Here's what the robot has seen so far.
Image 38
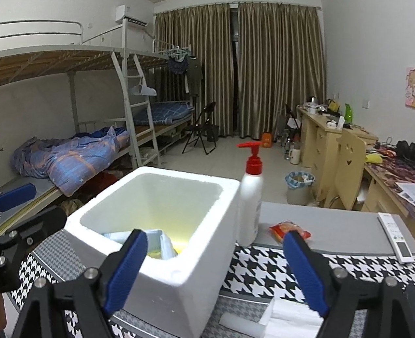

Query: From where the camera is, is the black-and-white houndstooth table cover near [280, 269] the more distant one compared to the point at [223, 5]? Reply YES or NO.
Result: NO.
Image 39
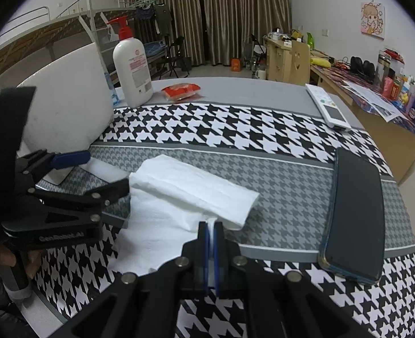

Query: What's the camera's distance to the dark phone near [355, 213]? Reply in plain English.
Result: Roughly 11.9 cm.
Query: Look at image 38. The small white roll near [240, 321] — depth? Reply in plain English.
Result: 21.2 cm.
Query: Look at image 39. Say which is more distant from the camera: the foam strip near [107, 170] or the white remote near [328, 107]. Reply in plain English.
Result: The more distant is the white remote.
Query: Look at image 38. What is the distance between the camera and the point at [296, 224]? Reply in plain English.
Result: Somewhere near 41.0 cm.
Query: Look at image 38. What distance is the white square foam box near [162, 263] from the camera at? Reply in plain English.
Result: It's roughly 14.5 cm from the lens.
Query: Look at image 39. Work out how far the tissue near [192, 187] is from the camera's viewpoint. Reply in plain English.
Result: 13.3 cm from the camera.
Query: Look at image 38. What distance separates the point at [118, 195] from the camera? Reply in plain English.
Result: The depth is 26.3 cm.
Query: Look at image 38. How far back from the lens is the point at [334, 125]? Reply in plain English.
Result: About 144.8 cm from the camera.
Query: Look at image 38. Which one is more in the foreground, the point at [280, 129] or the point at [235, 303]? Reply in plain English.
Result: The point at [235, 303] sits closer.
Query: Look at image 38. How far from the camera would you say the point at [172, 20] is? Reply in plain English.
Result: Roughly 322.9 cm.
